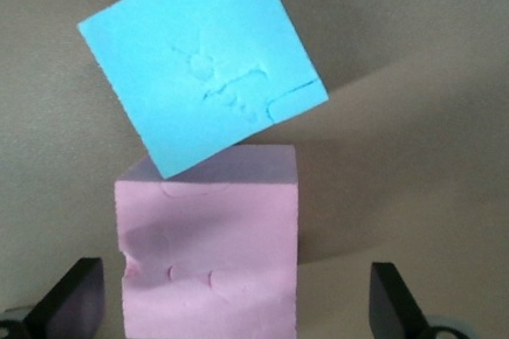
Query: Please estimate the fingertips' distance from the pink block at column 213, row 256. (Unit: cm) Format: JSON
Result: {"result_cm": 1.7}
